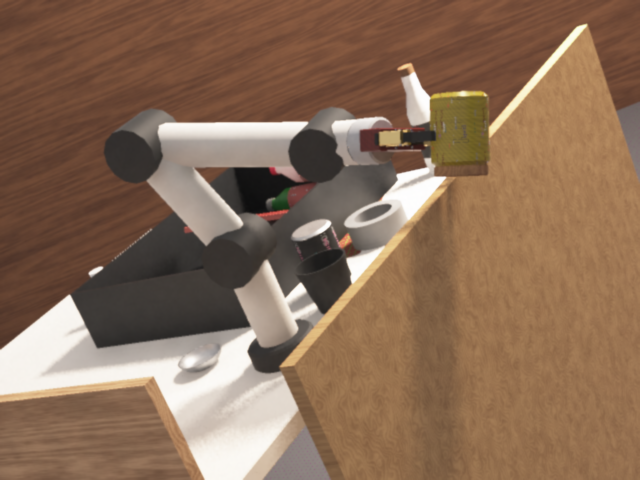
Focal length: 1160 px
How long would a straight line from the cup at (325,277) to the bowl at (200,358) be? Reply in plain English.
About 0.26 m.

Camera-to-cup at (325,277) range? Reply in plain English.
1.89 m, roughly.

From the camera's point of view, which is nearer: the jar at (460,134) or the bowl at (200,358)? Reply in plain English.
The jar, by the look of it.

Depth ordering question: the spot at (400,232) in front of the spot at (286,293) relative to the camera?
yes

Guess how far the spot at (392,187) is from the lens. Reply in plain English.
Around 2.43 m.

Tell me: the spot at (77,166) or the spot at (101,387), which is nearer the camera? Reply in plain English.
It looks like the spot at (101,387) is nearer.

